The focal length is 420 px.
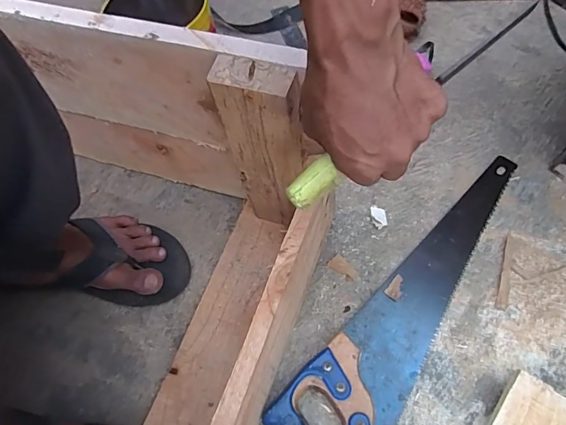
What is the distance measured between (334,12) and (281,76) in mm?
108

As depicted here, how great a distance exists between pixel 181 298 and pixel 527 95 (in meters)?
0.608

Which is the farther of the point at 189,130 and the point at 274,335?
the point at 189,130

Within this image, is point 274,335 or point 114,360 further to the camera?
point 114,360

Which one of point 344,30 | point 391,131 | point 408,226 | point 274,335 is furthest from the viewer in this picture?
point 408,226

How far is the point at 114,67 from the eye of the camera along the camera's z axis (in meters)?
0.439

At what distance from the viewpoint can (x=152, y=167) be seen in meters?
0.623

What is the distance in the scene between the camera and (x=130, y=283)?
0.532m

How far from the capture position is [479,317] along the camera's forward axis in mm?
488

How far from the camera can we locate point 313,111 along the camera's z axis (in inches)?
11.19

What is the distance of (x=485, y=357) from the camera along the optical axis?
1.523 ft

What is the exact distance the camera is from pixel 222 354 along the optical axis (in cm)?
47.7

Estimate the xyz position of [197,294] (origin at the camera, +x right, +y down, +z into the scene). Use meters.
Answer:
(-0.110, 0.107, 0.541)

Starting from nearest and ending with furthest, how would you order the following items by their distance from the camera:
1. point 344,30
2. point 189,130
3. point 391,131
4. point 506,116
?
point 344,30
point 391,131
point 189,130
point 506,116

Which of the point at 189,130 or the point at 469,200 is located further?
the point at 469,200

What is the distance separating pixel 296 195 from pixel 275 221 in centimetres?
23.5

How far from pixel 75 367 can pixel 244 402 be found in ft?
0.875

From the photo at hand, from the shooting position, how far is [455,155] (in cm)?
61.6

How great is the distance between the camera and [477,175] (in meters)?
0.593

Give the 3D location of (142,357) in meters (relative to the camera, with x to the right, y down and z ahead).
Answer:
(-0.171, 0.178, 0.512)

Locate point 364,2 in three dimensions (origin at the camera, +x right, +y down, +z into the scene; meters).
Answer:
(0.047, -0.119, 0.241)

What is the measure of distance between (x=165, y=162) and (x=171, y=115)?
0.402 ft

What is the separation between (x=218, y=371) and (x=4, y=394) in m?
0.252
